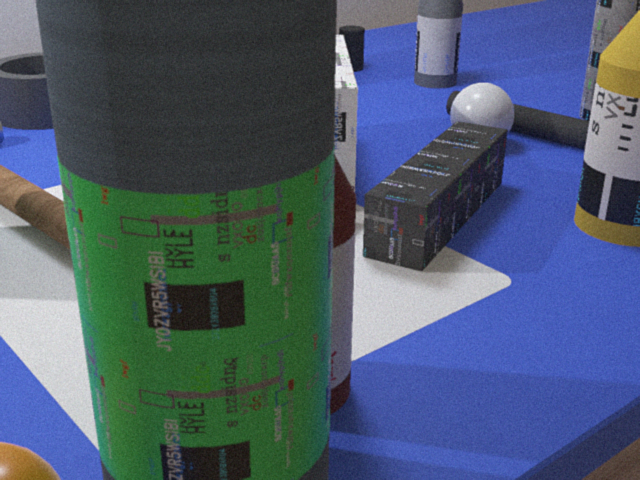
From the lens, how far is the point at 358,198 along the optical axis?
0.615m

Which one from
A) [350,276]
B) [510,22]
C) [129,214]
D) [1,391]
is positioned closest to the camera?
[129,214]

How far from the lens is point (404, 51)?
1042mm

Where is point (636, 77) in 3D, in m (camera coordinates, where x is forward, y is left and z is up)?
(0.503, -0.195, 0.100)

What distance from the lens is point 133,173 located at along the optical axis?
22.4 cm

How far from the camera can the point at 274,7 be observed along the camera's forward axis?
0.694ft

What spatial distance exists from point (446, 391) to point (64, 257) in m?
0.266

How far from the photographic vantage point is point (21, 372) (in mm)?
412

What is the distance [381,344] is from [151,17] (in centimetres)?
27.0

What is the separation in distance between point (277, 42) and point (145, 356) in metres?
0.104

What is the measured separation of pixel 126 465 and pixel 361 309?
0.706 feet

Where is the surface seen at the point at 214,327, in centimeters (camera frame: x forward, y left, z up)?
(24.5, 3.2, -2.6)

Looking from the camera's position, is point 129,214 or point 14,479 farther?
point 14,479

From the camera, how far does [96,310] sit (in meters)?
0.255

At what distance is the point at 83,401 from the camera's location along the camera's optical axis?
0.391 metres

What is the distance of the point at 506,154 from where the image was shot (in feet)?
2.310

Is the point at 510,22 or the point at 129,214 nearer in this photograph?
the point at 129,214
